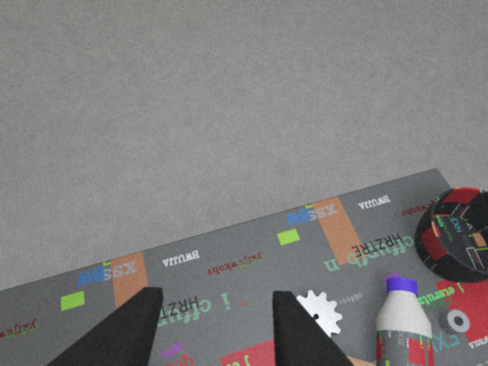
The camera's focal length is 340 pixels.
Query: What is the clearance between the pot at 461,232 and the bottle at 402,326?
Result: 0.035 meters
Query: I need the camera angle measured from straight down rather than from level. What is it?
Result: 31°
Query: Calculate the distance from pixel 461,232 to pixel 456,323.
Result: 0.112 meters
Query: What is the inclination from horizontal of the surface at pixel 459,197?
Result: 86°
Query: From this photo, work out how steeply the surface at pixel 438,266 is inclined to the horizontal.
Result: 82°
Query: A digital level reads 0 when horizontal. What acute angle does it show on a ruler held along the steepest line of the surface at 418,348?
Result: 6°
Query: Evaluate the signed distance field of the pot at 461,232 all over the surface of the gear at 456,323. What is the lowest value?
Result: 0.031 meters
